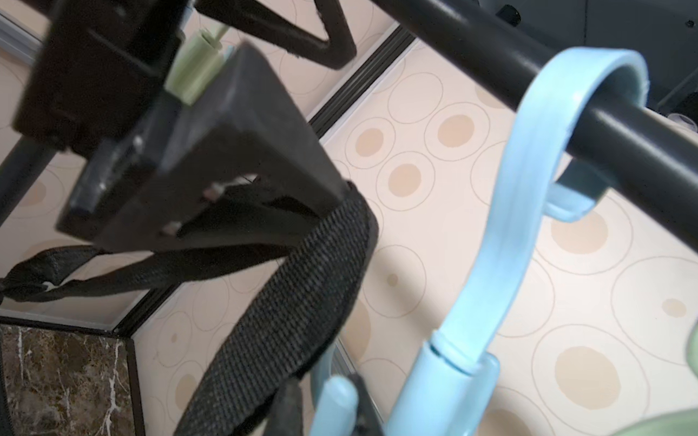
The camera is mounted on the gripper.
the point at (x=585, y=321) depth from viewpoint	44.8 centimeters.
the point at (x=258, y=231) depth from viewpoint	11.2 centimeters.
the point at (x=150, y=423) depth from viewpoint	71.0 centimeters.
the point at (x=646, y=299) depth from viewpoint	42.9 centimeters.
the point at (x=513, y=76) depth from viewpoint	11.3 centimeters.
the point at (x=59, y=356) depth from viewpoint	63.6 centimeters.
